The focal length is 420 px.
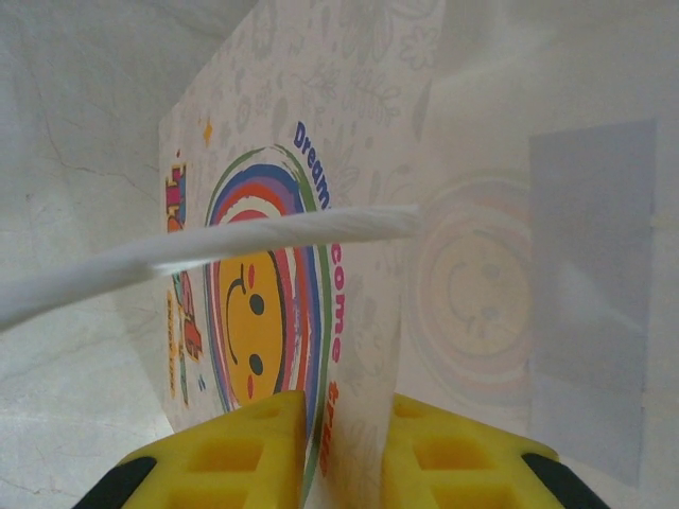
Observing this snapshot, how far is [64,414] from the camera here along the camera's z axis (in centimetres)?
27.0

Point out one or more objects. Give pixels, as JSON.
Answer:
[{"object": "white paper bag", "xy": [350, 159]}]

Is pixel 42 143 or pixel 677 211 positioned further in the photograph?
pixel 42 143

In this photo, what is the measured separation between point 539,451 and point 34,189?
0.973ft

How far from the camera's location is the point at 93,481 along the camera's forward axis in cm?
28.1

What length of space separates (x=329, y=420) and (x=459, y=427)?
24 mm

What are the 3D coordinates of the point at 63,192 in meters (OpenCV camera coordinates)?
(-0.172, -0.040, 0.262)

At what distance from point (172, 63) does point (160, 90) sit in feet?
0.072

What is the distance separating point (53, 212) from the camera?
10.24 inches

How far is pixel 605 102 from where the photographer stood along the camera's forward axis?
222 millimetres

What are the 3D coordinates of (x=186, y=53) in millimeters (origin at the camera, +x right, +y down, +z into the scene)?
(-106, -145, 296)

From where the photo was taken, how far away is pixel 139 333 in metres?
0.291

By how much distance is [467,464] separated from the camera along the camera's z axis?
6.9 centimetres

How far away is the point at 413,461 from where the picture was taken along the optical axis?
6.2cm

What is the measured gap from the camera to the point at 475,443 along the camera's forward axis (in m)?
0.068

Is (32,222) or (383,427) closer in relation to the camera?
(383,427)

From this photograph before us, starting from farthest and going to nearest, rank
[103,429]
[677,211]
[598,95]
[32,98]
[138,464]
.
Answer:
[103,429]
[32,98]
[598,95]
[677,211]
[138,464]

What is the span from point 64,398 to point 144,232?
11.9 centimetres
